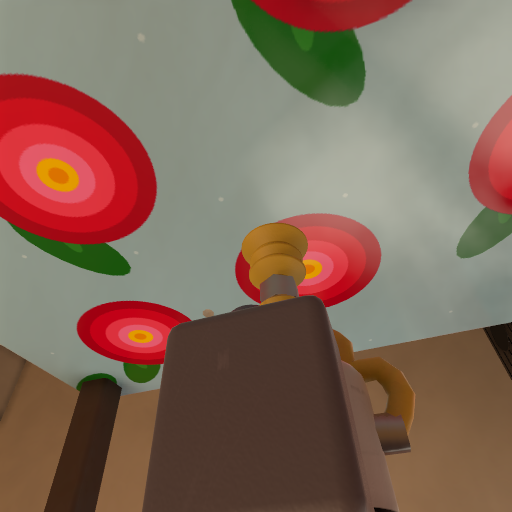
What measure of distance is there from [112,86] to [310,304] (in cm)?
28.4

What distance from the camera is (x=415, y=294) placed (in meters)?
0.494

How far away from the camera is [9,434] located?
1.736 m

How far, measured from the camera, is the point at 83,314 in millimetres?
494

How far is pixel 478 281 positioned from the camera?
479mm

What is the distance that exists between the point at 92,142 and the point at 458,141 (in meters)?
0.327

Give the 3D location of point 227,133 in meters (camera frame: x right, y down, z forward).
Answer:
(-0.025, -0.106, 0.312)

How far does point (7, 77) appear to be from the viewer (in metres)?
0.272

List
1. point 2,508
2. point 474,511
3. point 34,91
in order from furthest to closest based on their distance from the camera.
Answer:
1. point 2,508
2. point 474,511
3. point 34,91

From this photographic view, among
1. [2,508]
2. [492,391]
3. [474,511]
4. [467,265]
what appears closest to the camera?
[467,265]

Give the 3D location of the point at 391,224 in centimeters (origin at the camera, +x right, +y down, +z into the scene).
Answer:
(15.0, -3.5, 39.8)

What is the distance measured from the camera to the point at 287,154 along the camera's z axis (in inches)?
12.96

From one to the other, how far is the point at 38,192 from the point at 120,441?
1506 millimetres

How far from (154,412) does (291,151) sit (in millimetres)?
1545

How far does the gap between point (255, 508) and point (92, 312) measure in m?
0.500

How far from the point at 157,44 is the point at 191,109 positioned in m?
0.051

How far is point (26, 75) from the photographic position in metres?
0.271

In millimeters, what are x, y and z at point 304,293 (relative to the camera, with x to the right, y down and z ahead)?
(65, 50, 481)

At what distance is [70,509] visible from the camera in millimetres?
501

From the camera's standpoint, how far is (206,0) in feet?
0.795

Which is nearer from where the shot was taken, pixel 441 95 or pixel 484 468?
pixel 441 95

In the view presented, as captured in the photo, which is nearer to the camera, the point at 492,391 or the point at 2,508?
the point at 492,391

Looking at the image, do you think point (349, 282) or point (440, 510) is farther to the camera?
point (440, 510)
